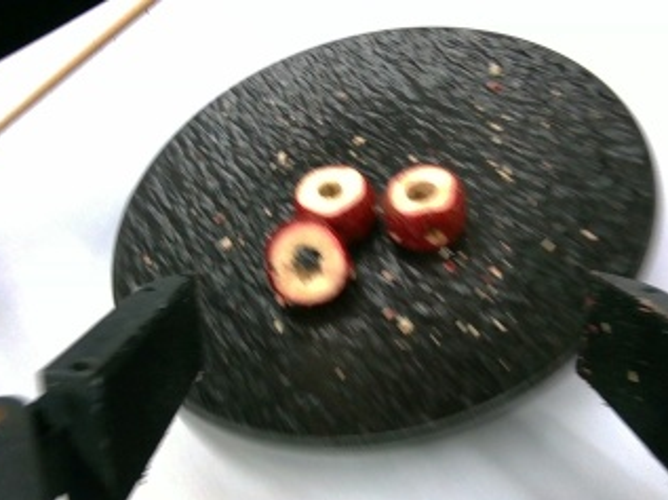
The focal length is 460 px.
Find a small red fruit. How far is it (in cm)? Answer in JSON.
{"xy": [422, 205], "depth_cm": 15.7}
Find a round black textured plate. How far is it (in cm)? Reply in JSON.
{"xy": [449, 328], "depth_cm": 14.5}
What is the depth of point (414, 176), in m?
0.17
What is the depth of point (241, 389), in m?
0.14
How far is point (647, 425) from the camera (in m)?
0.08
